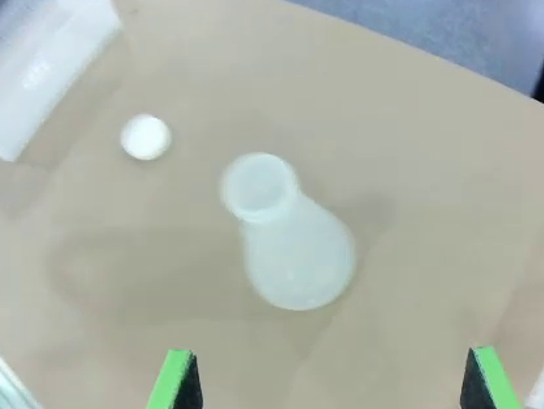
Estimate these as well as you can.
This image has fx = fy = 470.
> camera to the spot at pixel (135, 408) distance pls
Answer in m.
0.436 metres.
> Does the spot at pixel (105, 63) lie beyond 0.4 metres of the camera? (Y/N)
Y.
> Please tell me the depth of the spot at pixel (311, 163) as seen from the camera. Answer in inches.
19.7 inches.
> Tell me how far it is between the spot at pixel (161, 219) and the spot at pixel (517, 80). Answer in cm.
142.2 centimetres.
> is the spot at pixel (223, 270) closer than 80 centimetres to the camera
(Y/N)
Y.
